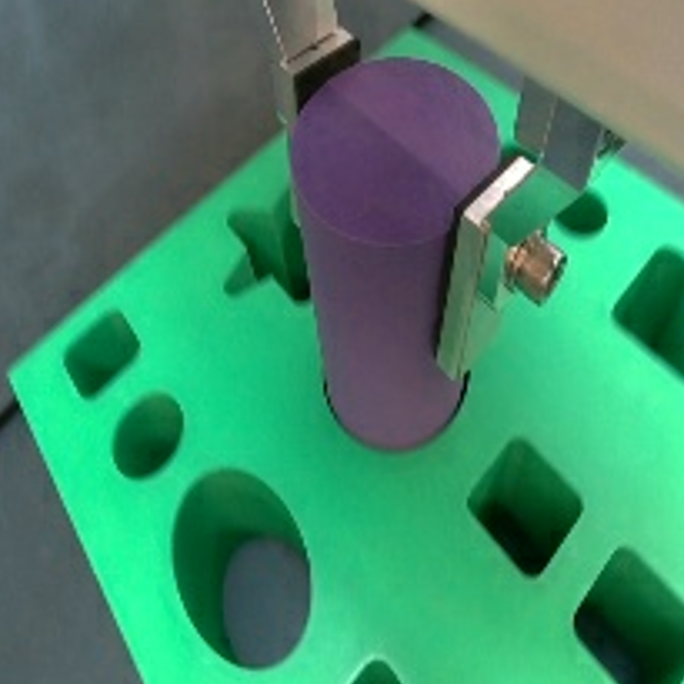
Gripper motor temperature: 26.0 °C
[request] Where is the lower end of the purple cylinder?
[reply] The lower end of the purple cylinder is in a round hole in the green board.
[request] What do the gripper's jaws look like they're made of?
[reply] Shiny metal
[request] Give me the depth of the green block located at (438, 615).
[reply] around 0.144 m
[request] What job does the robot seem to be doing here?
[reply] Fitting a peg into a hole
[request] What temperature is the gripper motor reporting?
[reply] The gripper motor is reporting 26.0 °C.
